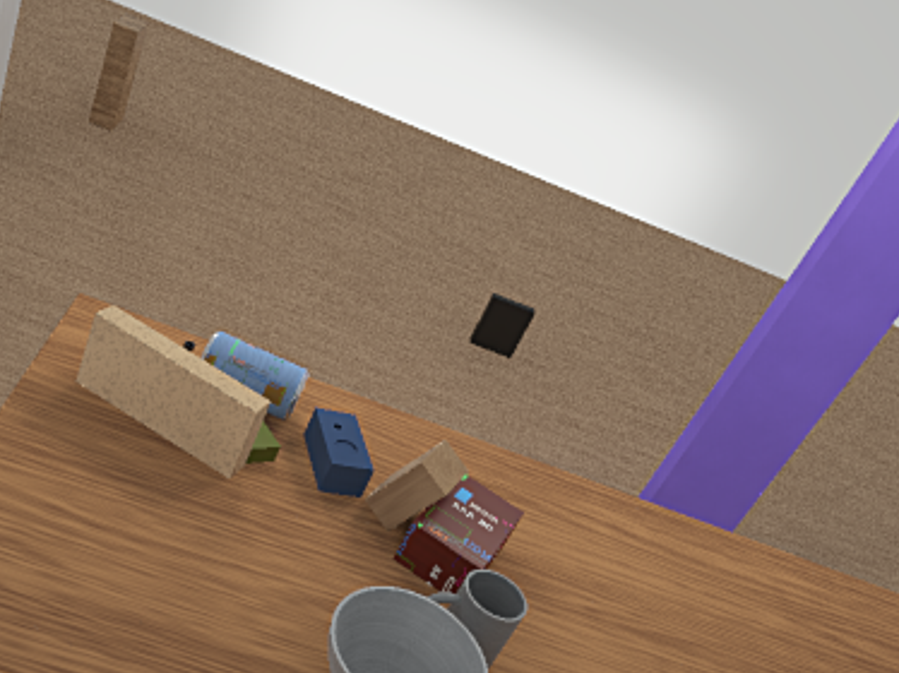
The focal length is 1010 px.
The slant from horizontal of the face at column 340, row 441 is 3°.
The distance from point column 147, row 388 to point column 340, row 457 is 22.3 cm.
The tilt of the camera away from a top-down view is 65°.
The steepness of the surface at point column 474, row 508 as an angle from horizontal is 0°.
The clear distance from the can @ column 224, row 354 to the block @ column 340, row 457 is 2.3 cm.
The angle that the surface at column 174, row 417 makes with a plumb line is 0°.
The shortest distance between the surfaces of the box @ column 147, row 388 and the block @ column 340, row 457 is 8.5 cm.
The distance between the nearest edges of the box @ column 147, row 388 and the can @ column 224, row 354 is 6.9 cm.
